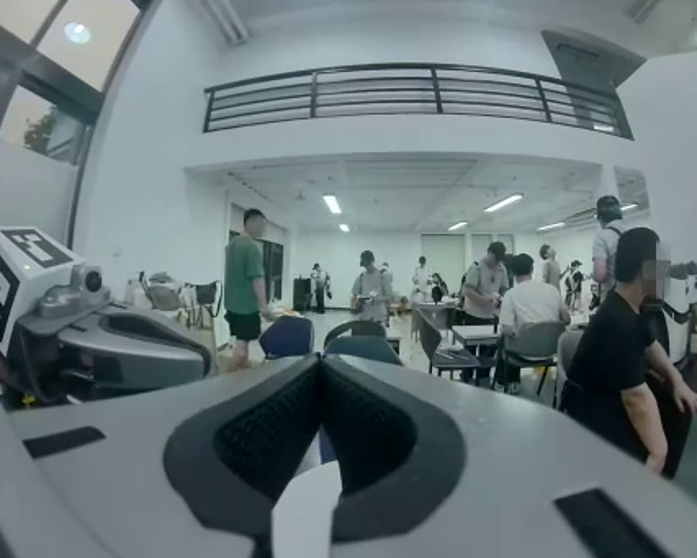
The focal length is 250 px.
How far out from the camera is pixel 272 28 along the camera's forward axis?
2572 mm

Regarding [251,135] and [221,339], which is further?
[221,339]

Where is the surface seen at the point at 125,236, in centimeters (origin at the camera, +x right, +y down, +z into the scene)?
(-222.2, -33.5, 187.8)

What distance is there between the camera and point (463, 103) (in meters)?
2.464

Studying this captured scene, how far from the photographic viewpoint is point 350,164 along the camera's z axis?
10.791 ft

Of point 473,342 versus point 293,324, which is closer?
point 293,324

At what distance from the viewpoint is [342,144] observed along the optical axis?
2397 mm

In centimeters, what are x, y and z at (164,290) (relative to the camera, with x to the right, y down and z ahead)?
(-164.3, 16.4, 190.2)

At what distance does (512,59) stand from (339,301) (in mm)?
5638

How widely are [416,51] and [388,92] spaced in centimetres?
93.6

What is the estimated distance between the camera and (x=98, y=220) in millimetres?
1555

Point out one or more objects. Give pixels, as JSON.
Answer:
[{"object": "similar white strip", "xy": [295, 531]}]

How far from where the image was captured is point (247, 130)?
246.3 centimetres

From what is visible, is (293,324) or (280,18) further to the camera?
(280,18)

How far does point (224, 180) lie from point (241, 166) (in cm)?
108.7

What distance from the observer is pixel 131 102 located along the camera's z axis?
5.070ft

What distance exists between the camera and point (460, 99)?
247.6cm

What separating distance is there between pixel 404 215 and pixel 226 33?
504.2 cm
